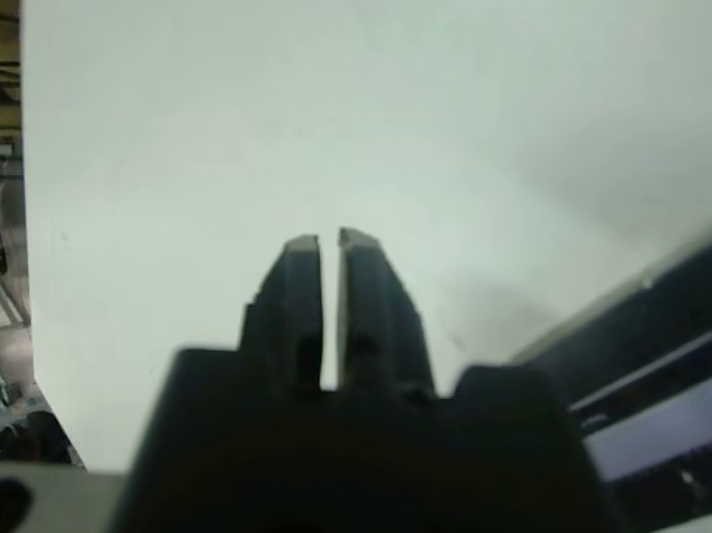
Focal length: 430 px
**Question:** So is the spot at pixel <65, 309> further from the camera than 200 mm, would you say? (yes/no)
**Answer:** yes

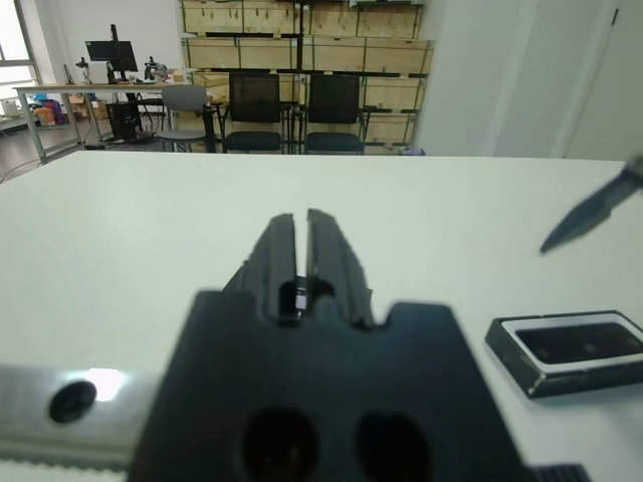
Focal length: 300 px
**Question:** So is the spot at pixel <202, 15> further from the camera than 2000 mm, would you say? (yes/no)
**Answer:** yes

